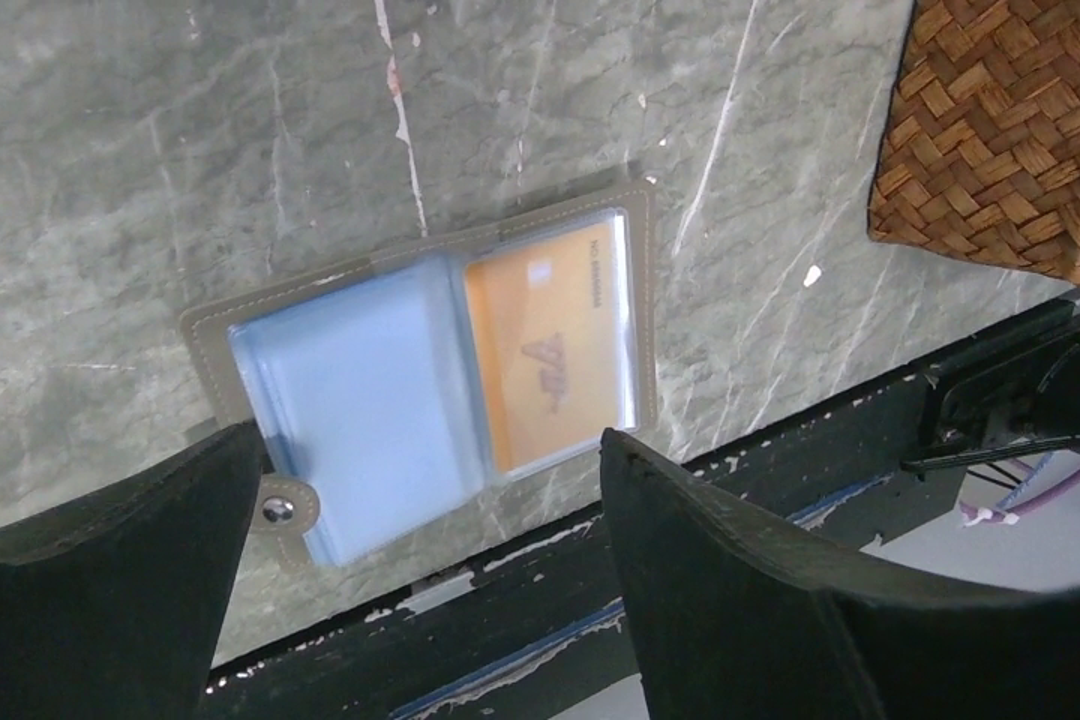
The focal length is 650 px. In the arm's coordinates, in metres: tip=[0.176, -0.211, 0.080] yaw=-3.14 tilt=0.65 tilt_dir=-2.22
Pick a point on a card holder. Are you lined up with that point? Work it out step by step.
Card holder: pixel (435, 366)
Where the gripper would land if lowered straight down: (356, 354)
Error right in the picture ~ 0.027 m
Error up in the picture ~ -0.008 m
Picture right, in the arm's axes = (cos(yaw), sin(yaw)) = (cos(-3.14), sin(-3.14)) = (-1.000, -0.002)
Picture up, in the arm's axes = (-sin(yaw), cos(yaw)) = (0.002, -1.000)
Move = error right * picture right + error up * picture up = 0.027 * (-1.000, -0.002) + (-0.008) * (0.002, -1.000) = (-0.027, 0.008) m
New position = tip + move = (0.176, -0.211) + (-0.027, 0.008) = (0.149, -0.203) m
Distance to move = sqrt((-0.027)**2 + 0.008**2) = 0.028 m
Lined up (within 0.02 m)? 0.028 >= 0.02, so no
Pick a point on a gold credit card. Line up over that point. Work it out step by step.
Gold credit card: pixel (542, 288)
Where the gripper would land if lowered straight down: (356, 354)
Error right in the picture ~ 0.064 m
Error up in the picture ~ 0.015 m
Picture right, in the arm's axes = (cos(yaw), sin(yaw)) = (cos(-3.14), sin(-3.14)) = (-1.000, -0.002)
Picture up, in the arm's axes = (-sin(yaw), cos(yaw)) = (0.002, -1.000)
Move = error right * picture right + error up * picture up = 0.064 * (-1.000, -0.002) + 0.015 * (0.002, -1.000) = (-0.064, -0.015) m
New position = tip + move = (0.176, -0.211) + (-0.064, -0.015) = (0.112, -0.226) m
Distance to move = sqrt((-0.064)**2 + (-0.015)**2) = 0.066 m
Lined up before the move (within 0.02 m)? 0.066 >= 0.02, so no
